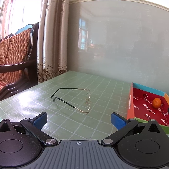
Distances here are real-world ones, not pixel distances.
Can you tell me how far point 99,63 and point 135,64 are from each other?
227 mm

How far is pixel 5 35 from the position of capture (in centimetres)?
111.4

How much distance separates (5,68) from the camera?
433 millimetres

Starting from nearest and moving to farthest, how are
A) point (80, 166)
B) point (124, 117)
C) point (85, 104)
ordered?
point (80, 166) → point (124, 117) → point (85, 104)

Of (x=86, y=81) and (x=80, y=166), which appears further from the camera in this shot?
(x=86, y=81)

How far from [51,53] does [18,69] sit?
24.2cm

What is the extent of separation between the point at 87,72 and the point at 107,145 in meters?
0.610

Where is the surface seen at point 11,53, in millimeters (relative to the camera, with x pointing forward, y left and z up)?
(732, 714, 329)

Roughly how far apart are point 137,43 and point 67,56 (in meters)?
0.461

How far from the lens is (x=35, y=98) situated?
0.941ft

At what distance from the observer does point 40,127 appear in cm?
9.6

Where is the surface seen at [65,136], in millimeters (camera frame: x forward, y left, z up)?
(175, 37, -105)

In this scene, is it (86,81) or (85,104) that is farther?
(86,81)

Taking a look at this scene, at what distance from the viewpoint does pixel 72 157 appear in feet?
0.143

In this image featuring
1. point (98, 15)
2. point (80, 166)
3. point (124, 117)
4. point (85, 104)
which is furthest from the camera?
point (98, 15)

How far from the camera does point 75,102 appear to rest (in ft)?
0.973

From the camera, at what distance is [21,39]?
0.652m

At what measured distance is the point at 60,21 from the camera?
1.749ft

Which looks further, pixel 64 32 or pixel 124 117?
pixel 64 32

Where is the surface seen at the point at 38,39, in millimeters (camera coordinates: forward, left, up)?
(537, 298, 304)

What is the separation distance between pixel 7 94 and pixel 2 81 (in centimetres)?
46.8

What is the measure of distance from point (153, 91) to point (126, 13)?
46.4 cm

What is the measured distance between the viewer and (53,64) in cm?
62.7
